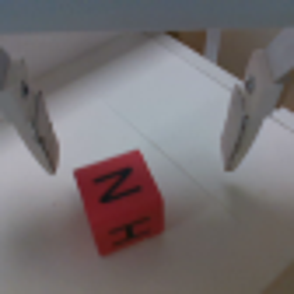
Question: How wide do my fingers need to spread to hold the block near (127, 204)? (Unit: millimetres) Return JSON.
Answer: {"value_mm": 29}

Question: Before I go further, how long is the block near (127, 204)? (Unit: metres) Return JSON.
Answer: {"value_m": 0.042}

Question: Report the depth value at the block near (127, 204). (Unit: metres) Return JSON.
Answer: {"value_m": 0.155}

